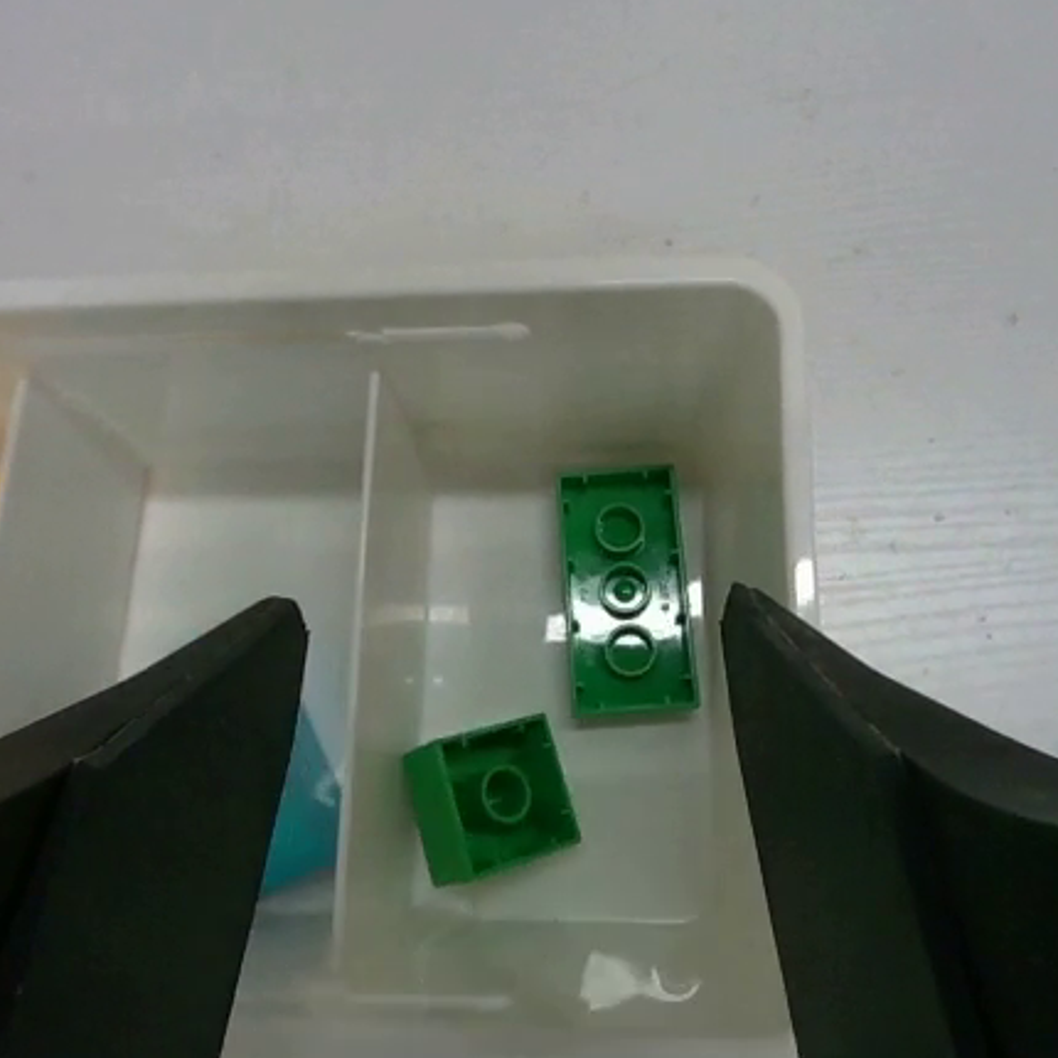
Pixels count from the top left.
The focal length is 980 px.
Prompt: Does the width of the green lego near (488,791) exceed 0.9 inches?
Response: yes

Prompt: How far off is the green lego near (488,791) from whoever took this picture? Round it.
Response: It's roughly 9 inches from the lens.

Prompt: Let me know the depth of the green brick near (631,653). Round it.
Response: Depth: 10 inches.

